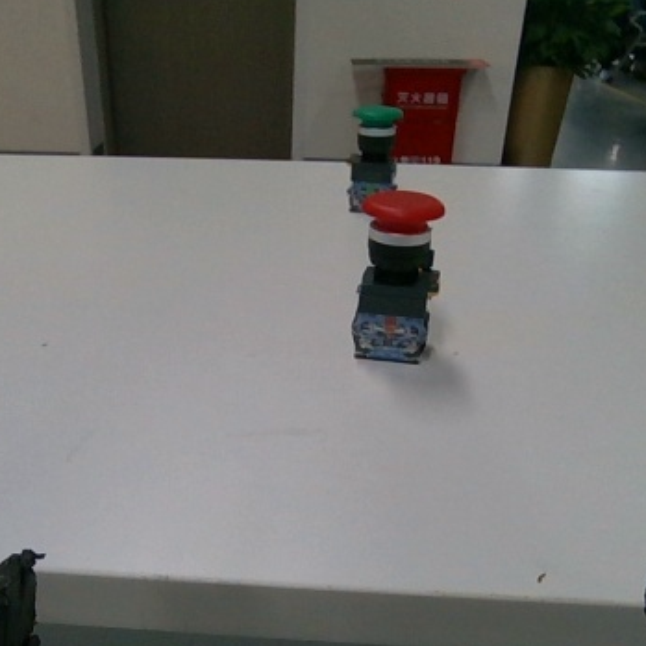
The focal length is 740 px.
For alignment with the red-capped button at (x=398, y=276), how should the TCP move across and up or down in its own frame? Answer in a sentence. Shift 5.2 cm to the right and 4.9 cm down.
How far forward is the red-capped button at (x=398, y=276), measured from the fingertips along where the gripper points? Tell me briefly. Approximately 26.2 cm.
